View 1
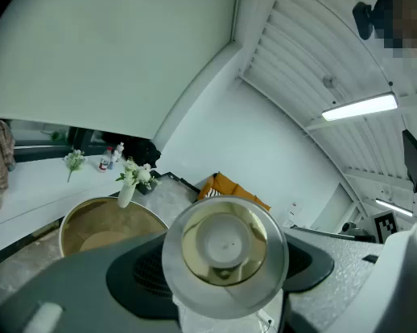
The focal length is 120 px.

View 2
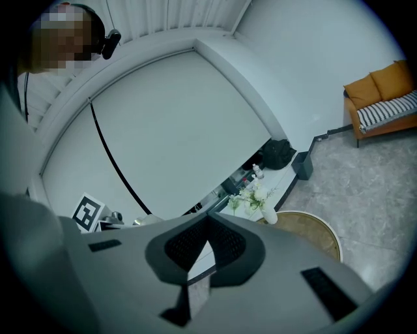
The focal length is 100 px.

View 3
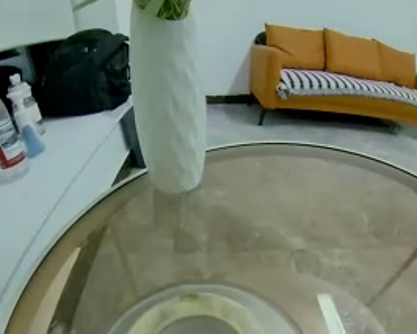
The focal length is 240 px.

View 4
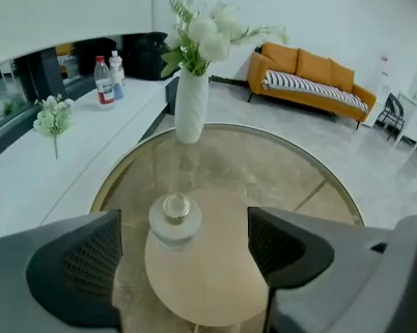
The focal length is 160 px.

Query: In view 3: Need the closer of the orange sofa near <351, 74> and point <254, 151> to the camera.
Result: Point <254, 151>.
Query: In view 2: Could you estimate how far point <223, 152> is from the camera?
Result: 1.05 meters.
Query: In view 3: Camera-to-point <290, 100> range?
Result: 1.66 meters.
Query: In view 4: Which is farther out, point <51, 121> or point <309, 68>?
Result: Point <309, 68>.
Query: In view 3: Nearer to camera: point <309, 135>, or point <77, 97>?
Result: Point <77, 97>.
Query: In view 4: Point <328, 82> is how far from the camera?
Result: 1.69 meters.
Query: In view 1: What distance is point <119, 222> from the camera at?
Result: 0.69 meters.
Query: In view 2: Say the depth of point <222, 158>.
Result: 1.04 meters.
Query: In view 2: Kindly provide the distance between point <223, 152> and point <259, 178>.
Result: 0.55 meters.
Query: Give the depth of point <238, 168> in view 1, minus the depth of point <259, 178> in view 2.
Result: 1.54 meters.
